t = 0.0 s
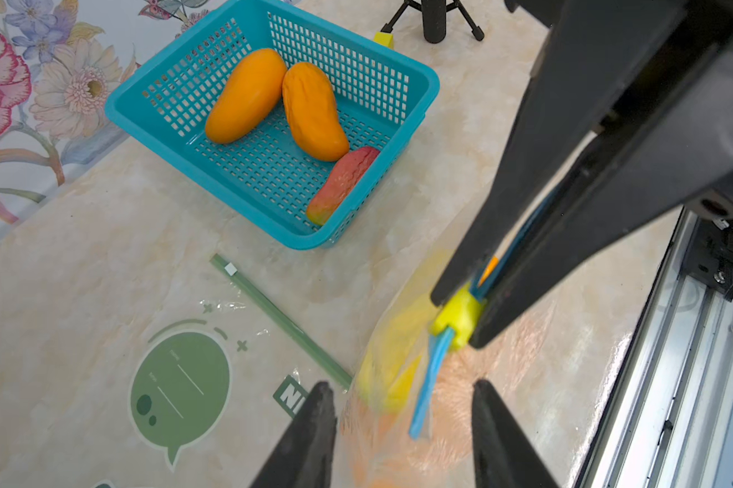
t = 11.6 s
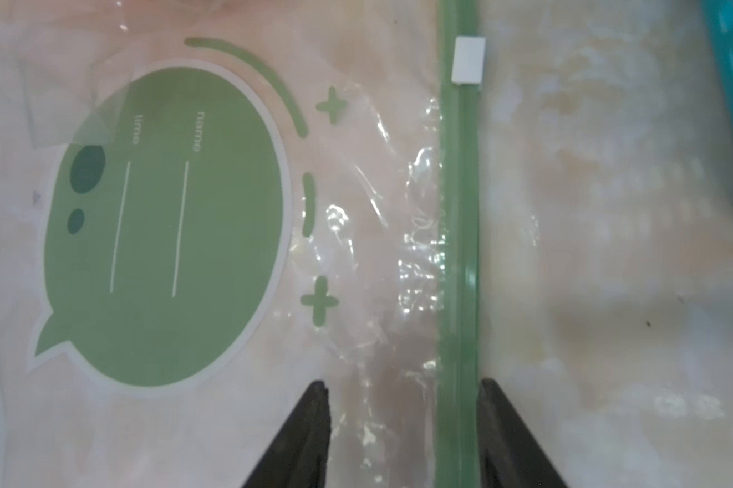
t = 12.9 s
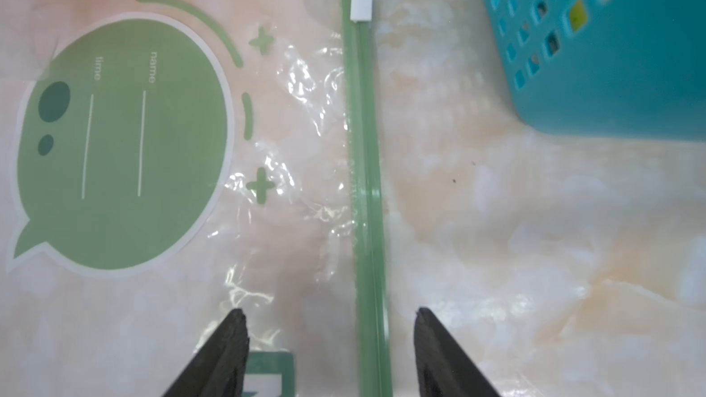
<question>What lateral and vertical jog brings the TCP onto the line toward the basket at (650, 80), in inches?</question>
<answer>Right 2.4 inches, up 2.9 inches.</answer>
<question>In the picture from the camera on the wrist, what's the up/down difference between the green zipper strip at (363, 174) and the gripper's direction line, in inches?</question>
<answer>Up 1.0 inches.</answer>
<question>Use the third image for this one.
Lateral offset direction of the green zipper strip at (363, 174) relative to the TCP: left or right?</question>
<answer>Right.</answer>
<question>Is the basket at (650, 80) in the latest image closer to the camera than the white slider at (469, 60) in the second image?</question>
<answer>Yes.</answer>
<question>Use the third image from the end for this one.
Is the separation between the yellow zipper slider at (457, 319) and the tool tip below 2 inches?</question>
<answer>Yes.</answer>
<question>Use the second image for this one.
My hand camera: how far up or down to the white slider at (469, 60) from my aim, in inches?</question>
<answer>Up 2.7 inches.</answer>
